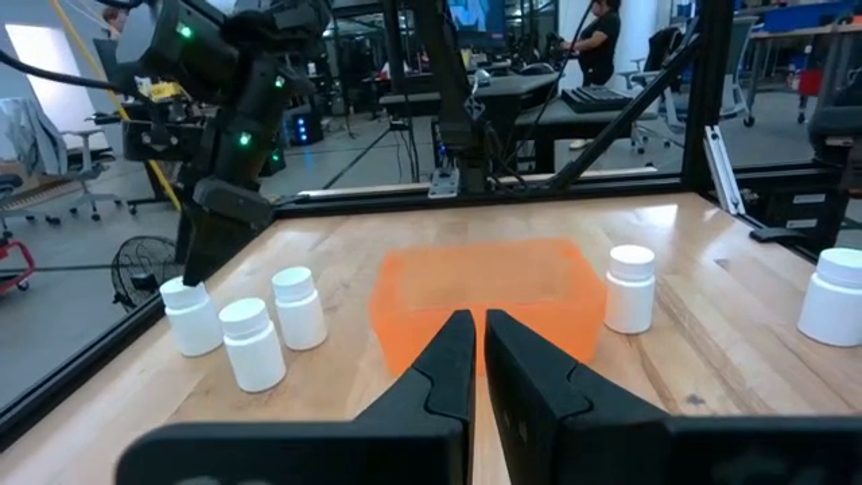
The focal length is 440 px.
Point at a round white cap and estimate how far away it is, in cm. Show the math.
Pixel: (633, 257)
Edge pixels: (610, 262), (653, 262)
Size in the image = 653 − 610 = 43 px
Real size ≈ 3.4 cm
Distance from the camera = focal length × real size / size in the image = 440 × 3.4 / 43 = 34.8 cm
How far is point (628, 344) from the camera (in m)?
0.37
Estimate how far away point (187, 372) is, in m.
0.40
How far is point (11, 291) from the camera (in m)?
2.66
